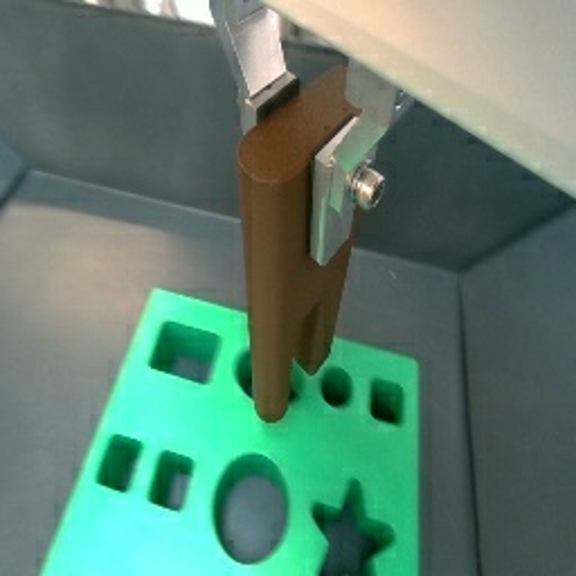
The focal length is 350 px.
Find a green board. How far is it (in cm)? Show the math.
Position in the image: (178, 428)
Edges: (97, 433), (417, 433)
Apparent size = 417 - 97 = 320 px
Real size ~ 23.6 cm
Distance = focal length * real size / apparent size = 350 * 23.6 / 320 = 25.8 cm
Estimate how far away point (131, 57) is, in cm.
32.8
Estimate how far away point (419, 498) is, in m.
0.287
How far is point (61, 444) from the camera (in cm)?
29.6
